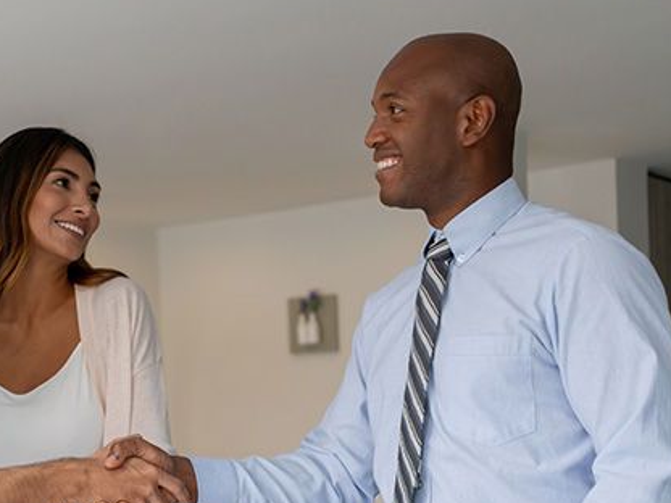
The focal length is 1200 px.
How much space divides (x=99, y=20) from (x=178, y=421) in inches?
197

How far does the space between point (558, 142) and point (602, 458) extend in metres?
4.43

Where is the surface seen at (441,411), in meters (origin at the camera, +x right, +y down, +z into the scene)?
(0.14, 0.21, 1.58)

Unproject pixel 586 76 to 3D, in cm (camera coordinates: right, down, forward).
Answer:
(87, -61, 446)

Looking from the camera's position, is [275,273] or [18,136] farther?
[275,273]

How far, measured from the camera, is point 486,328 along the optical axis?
5.16 feet

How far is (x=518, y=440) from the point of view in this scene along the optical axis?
1.52 metres

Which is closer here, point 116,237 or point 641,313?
point 641,313

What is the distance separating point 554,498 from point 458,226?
391mm

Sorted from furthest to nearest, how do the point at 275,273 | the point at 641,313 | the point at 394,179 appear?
1. the point at 275,273
2. the point at 394,179
3. the point at 641,313

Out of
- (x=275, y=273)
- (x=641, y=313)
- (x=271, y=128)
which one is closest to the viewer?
(x=641, y=313)

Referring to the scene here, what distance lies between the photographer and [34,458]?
6.05 feet

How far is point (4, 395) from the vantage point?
1.85 meters

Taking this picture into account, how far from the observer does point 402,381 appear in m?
1.66

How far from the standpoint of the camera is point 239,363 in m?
7.75

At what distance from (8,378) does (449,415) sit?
2.42 feet

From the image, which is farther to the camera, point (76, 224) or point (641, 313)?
point (76, 224)

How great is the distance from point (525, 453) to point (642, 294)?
24 centimetres

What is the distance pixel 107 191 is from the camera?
653 cm

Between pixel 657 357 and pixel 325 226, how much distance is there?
5984 mm

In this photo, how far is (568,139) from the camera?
18.5ft

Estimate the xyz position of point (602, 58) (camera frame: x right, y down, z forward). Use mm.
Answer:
(870, -630, 4212)

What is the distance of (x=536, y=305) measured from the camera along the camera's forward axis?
1547 millimetres
